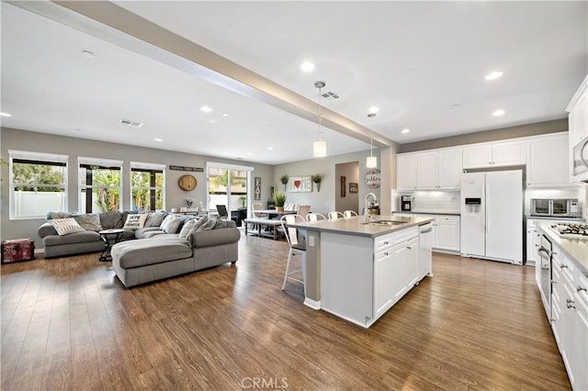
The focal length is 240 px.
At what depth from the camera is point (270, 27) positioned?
209cm

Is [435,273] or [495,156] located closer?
[435,273]

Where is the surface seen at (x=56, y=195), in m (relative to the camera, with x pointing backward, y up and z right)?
(-5.80, -0.01, -5.78)

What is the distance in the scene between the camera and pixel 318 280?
2.68m

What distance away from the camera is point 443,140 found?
18.5ft

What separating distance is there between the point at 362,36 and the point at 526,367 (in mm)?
2974

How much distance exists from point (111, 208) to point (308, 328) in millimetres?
6805

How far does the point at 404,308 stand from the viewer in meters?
2.65

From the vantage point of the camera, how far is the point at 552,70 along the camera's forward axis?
275 centimetres

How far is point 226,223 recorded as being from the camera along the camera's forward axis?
438 cm

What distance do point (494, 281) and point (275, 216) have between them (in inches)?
267

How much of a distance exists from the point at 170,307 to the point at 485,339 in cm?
315

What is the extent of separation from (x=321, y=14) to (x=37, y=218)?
7385mm

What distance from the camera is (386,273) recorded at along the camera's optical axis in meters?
2.46

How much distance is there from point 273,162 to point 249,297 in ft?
25.1

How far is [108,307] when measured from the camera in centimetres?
268

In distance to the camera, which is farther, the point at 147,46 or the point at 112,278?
the point at 112,278

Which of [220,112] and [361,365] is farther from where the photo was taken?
[220,112]

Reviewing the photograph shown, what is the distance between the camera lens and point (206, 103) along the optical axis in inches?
150

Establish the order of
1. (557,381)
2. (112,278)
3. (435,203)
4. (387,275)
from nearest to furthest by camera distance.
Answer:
(557,381)
(387,275)
(112,278)
(435,203)

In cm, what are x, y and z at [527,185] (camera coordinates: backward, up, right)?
(-446, 18, 437)

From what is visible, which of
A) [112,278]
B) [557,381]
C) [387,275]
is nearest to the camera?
[557,381]

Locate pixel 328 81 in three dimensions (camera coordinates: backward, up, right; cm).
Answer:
(-302, 145, 44)
